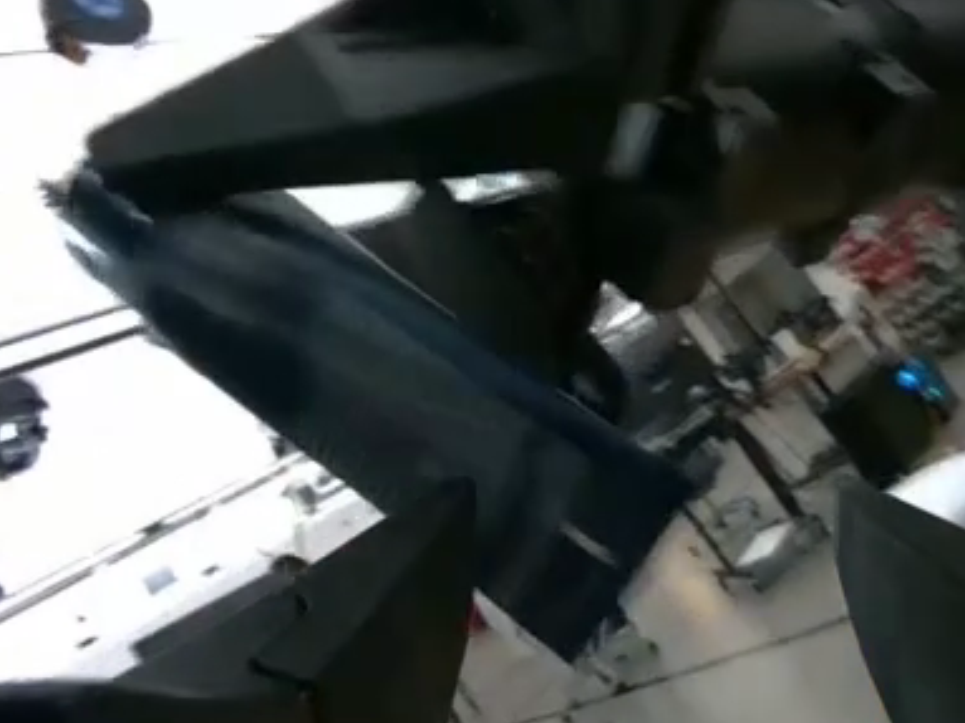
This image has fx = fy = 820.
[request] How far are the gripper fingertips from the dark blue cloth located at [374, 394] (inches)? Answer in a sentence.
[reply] The distance separating the dark blue cloth located at [374, 394] from the fingertips is 1.7 inches.
